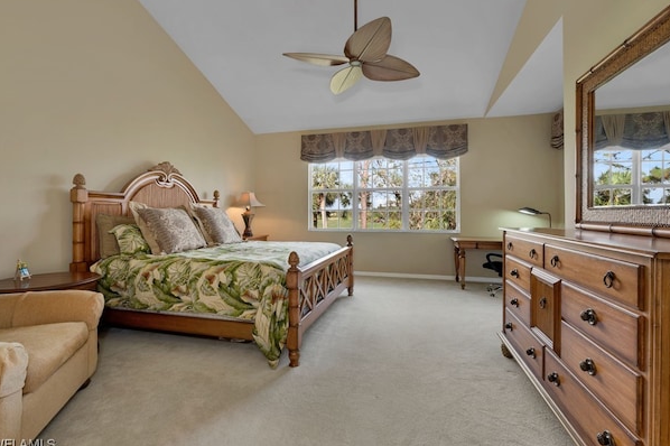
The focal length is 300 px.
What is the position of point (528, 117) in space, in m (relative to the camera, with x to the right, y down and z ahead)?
(2.93, -1.60, 4.51)

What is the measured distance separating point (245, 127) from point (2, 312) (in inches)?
174

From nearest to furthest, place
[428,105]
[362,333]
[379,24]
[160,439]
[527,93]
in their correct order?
1. [160,439]
2. [379,24]
3. [362,333]
4. [527,93]
5. [428,105]

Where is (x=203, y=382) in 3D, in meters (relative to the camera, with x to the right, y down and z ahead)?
(-0.85, 1.03, 1.97)

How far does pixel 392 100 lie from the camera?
4588 mm

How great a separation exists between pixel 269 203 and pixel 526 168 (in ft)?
14.3

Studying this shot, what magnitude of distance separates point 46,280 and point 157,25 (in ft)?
10.4

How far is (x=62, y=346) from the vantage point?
155 centimetres

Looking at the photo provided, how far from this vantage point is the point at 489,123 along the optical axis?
4.68m

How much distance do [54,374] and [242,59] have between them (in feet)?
13.1

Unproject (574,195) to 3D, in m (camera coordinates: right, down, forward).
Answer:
(1.77, -0.20, 2.20)

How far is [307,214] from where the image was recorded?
5573mm

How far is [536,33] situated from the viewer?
2.84 meters

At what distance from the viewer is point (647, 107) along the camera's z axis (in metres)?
1.54

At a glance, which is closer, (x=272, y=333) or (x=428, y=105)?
(x=272, y=333)

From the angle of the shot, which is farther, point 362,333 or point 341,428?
point 362,333

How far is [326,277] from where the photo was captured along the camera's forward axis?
3043mm

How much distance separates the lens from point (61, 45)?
2.70 metres

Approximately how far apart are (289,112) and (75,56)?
2.85 m

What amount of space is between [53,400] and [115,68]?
3142 mm

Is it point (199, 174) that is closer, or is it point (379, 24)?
point (379, 24)

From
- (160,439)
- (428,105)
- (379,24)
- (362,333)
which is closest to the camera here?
(160,439)

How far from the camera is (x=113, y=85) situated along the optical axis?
3.16 meters
